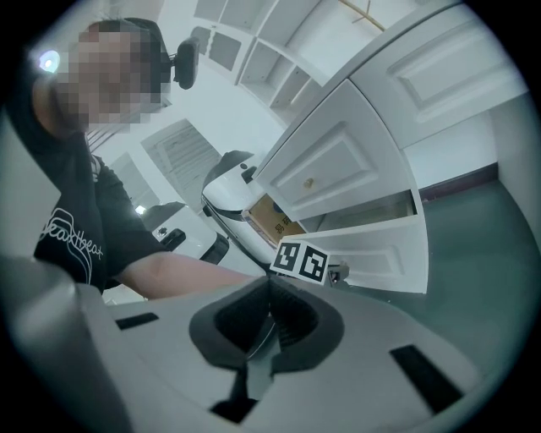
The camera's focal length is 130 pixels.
### How far is the open drawer located at column 381, row 240 from where the picture was taken? Reply in plain English.
Somewhere near 19 centimeters.

### hey which is further back, the spot at column 278, row 165 or the spot at column 224, row 148
Reply in plain English.
I think the spot at column 224, row 148.

### Report the point-to-point distance between the open drawer located at column 381, row 240 and the spot at column 226, row 131. Reply in plain English.
Around 155 centimeters, point to point.

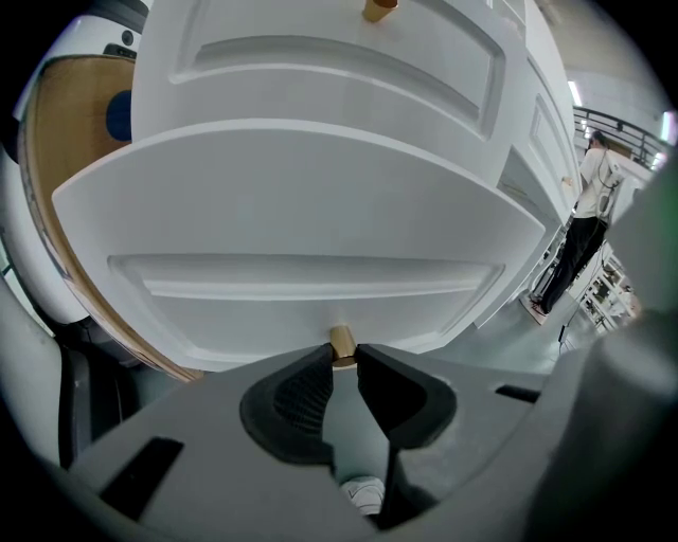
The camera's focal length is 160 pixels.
### How far is the small brass knob located at column 342, row 342 from where the picture was taken? Reply in plain English.
Somewhere near 11 centimeters.

### Report the point-to-point distance between the spot at column 317, row 289 and the spot at column 420, row 136. Reply in plain English.
Around 15 centimeters, point to point.

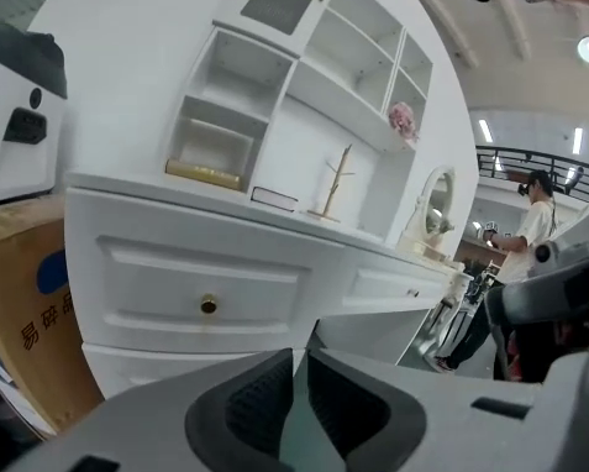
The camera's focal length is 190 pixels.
### How far is the desk drawer located at column 192, row 277 from where the picture was taken? Reply in plain English.
Somewhere near 21 centimeters.

### Report the point-to-point distance between the desk drawer located at column 192, row 277 and the spot at column 187, row 121. Reply in plain English.
Around 61 centimeters, point to point.

